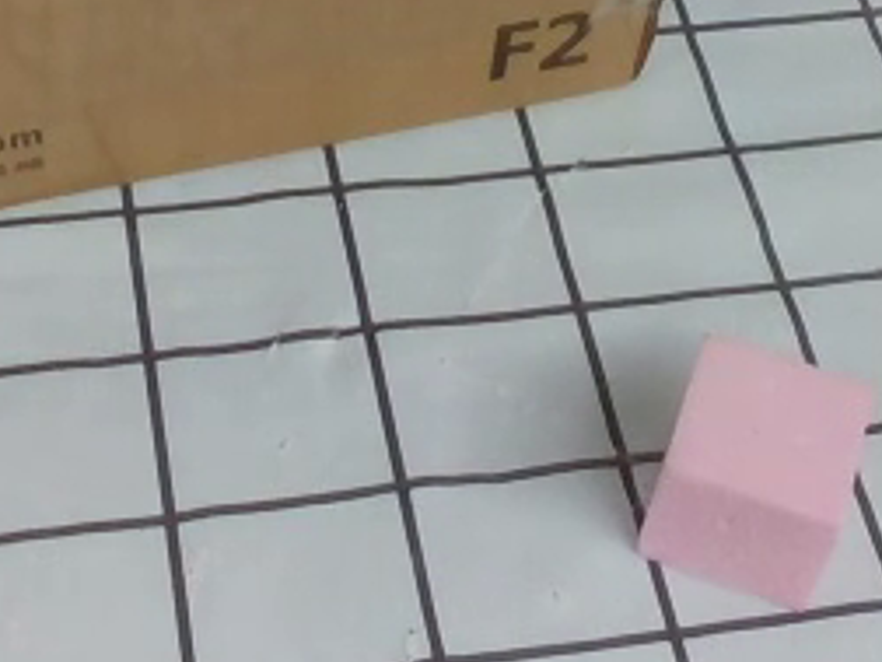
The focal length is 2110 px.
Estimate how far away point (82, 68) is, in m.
0.439
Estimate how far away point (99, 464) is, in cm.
42.9
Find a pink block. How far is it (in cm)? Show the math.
Location: (761, 467)
Edge pixels: (723, 582), (796, 362)
Size in pixels = sqrt((796 - 723)**2 + (582 - 362)**2) = 232 px
Actual size ~ 4.6 cm
Depth = focal length * actual size / size in pixels = 2110 * 4.6 / 232 = 41.8 cm
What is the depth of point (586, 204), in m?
0.484
